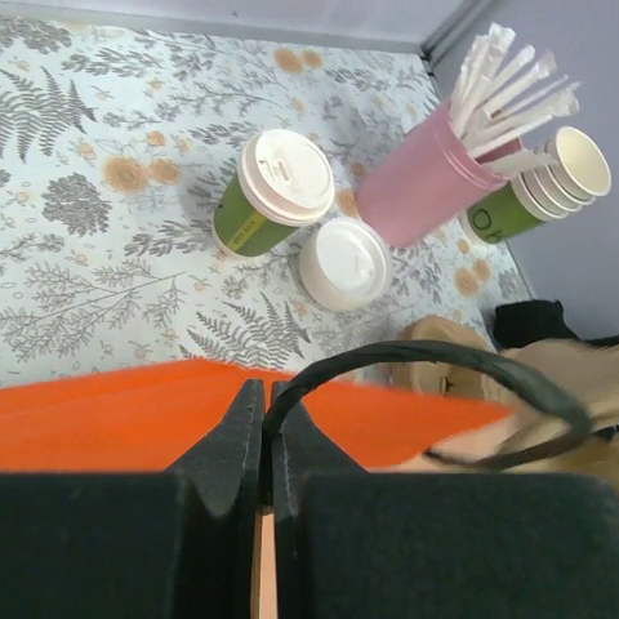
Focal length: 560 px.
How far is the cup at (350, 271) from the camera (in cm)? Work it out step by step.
True size ≈ 9.2 cm
Endpoints: (313, 234), (377, 298)
Size in the image = √((377 - 313)² + (298 - 234)²) = 91 px
Depth = focal length × true size / size in the image = 560 × 9.2 / 91 = 56.6 cm
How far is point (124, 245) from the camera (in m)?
0.502
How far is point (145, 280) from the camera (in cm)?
49.9
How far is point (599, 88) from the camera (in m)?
0.703
